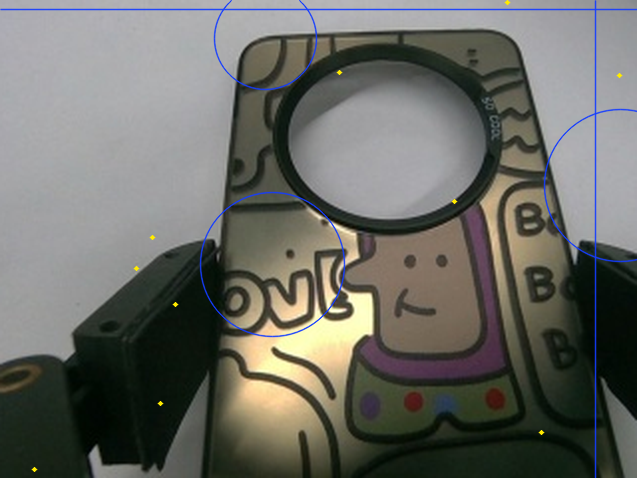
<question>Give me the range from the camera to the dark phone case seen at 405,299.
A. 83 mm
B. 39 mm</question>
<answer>A.</answer>
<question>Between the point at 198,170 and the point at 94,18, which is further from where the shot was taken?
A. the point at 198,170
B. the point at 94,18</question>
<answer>B.</answer>
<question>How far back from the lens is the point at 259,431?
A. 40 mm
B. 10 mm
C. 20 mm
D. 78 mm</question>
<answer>D.</answer>
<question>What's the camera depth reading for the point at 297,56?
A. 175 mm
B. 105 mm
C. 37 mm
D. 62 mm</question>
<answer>B.</answer>
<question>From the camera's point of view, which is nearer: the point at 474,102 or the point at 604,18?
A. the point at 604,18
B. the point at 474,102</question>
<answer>B.</answer>
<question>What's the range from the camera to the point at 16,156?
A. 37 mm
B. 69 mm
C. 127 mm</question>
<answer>C.</answer>
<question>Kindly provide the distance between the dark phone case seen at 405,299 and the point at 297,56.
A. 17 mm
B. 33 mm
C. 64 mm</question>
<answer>C.</answer>
